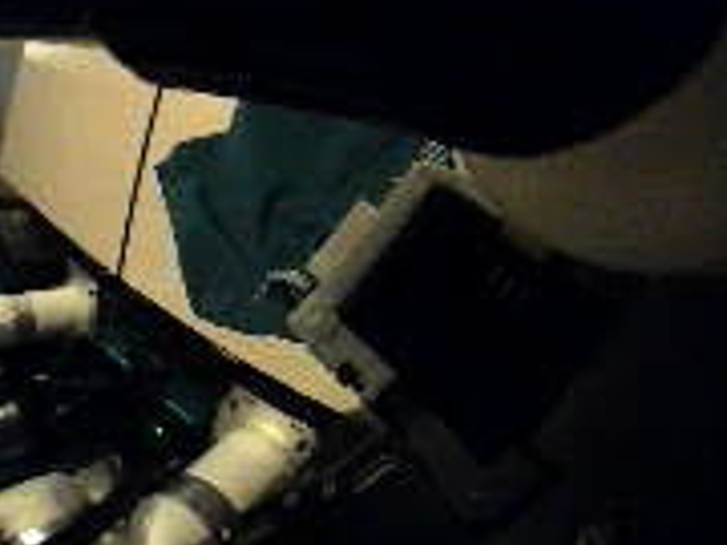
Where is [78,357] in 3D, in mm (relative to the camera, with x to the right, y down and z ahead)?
(-572, 228, 468)

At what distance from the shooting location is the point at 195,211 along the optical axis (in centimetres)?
30.3

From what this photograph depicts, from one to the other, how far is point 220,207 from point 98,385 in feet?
1.76

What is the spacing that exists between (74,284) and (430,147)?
700 mm

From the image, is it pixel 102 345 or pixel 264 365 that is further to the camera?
pixel 102 345

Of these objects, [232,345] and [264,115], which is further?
[232,345]

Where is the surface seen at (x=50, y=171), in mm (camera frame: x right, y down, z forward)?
(-662, -187, 398)

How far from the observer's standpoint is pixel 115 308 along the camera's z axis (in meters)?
0.45

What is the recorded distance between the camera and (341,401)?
330mm

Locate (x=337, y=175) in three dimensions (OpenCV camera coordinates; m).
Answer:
(-0.021, -0.087, 0.271)

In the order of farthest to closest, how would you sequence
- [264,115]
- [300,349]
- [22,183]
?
1. [22,183]
2. [300,349]
3. [264,115]

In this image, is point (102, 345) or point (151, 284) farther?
point (102, 345)

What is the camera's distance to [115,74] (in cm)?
32.9

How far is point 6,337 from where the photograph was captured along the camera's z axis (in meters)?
0.28

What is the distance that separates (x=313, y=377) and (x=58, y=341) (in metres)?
0.54

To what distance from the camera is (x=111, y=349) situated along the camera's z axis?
475 mm

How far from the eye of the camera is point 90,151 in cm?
36.2

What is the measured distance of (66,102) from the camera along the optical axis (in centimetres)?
36.6

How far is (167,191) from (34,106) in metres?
0.68

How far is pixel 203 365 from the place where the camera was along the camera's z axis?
1.391 ft

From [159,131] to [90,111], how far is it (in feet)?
0.76

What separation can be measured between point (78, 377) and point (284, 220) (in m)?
0.59

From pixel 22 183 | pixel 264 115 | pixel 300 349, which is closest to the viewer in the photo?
pixel 264 115
